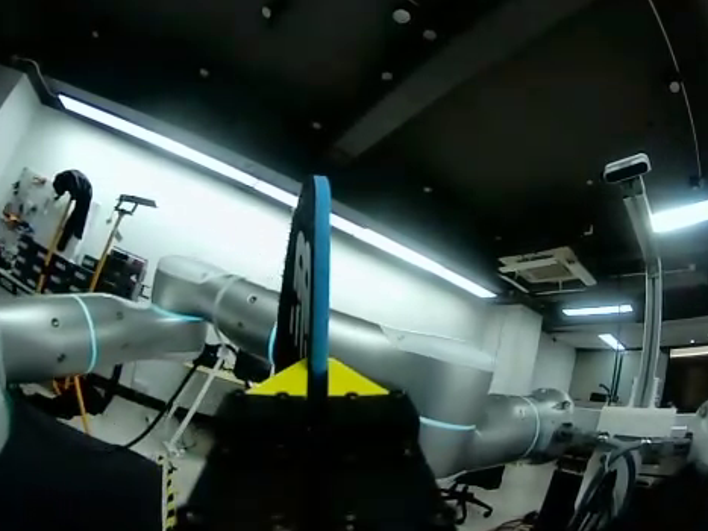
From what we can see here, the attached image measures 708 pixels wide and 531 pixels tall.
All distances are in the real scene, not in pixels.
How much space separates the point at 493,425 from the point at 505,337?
15.910 feet

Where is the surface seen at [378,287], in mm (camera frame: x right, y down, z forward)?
(293, 263, 3831)

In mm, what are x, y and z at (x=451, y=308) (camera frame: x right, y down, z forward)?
(1387, 616, 4384)

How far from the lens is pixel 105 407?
196.7 cm

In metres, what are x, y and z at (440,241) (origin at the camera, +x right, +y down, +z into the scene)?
(1.102, -0.288, 3.956)

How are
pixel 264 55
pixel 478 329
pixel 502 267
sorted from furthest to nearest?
pixel 478 329, pixel 502 267, pixel 264 55

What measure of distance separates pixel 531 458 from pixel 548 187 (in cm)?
327.0

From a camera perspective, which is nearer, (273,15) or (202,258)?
(273,15)

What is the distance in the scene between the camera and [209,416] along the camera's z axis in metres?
2.790

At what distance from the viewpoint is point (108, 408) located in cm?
202.9

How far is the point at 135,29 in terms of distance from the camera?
6.316ft

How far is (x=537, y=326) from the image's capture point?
15.791 ft

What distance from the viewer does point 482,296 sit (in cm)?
454.2

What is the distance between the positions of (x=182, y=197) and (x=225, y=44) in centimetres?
159.1

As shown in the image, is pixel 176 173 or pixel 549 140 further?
pixel 176 173

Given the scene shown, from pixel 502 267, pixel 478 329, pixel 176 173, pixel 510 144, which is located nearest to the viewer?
pixel 510 144

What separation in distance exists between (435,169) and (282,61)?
1.919 meters

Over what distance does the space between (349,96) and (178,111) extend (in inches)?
67.11

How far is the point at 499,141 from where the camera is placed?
259.7 centimetres

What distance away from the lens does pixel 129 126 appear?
2354 mm

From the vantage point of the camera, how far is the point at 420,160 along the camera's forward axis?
10.544ft

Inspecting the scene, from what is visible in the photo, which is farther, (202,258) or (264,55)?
(202,258)

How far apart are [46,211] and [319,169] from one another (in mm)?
2957
